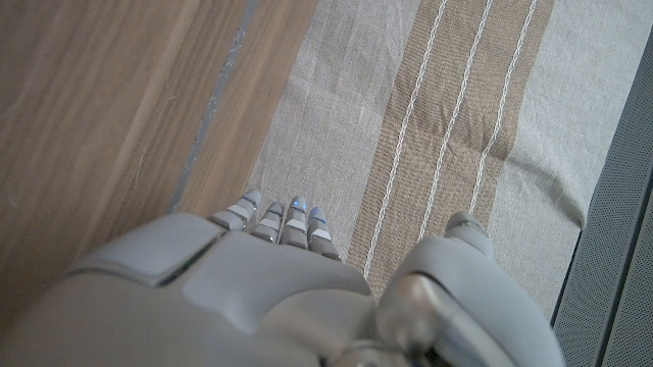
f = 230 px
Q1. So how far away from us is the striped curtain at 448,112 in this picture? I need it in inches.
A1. around 21.3 in

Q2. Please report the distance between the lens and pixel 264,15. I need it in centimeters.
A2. around 28.5 cm

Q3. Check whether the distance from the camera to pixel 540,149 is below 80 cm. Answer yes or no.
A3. yes

